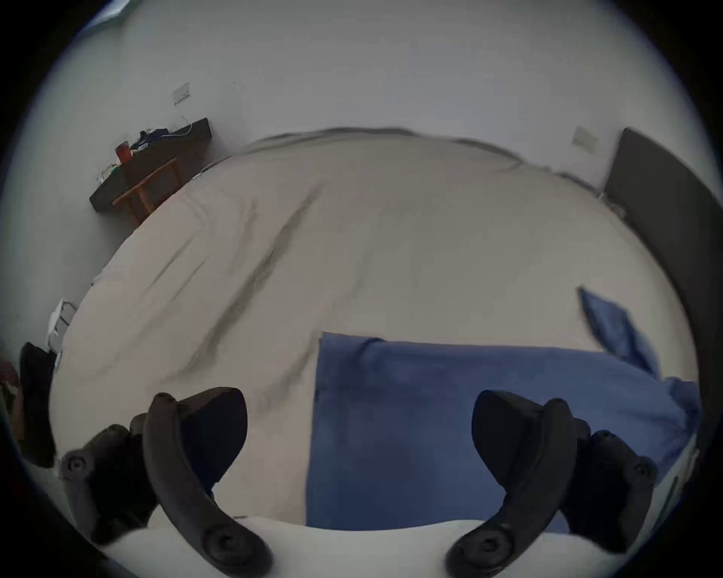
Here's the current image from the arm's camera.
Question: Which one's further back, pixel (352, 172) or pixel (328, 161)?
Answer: pixel (328, 161)

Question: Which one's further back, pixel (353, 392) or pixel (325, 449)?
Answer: pixel (353, 392)

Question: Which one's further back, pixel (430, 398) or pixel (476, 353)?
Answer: pixel (476, 353)

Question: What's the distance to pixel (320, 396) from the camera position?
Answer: about 14.8 cm

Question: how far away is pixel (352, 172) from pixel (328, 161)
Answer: about 12.6 cm

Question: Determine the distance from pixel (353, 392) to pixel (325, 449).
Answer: about 4.8 cm

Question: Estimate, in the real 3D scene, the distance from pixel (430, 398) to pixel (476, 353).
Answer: about 5.9 cm

